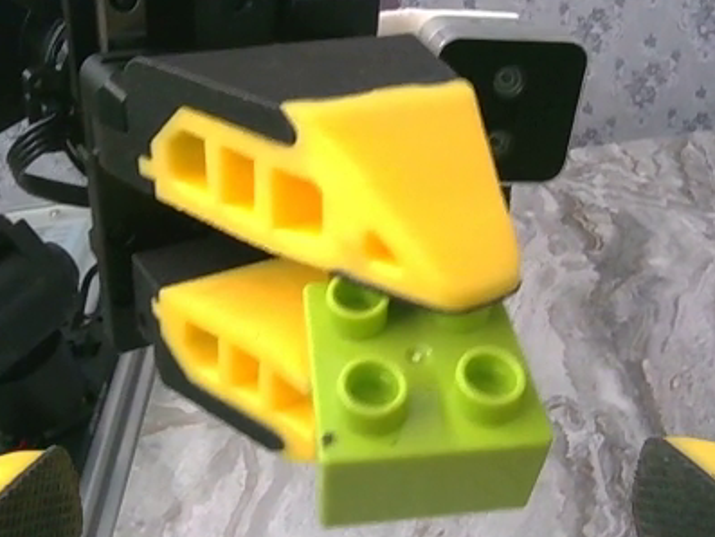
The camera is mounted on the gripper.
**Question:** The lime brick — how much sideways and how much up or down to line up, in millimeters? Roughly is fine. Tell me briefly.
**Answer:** Needs 11 millimetres to the right and 6 millimetres up to point at the lime brick.

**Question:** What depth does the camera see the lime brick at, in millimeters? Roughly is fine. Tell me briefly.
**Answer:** 93 millimetres, roughly.

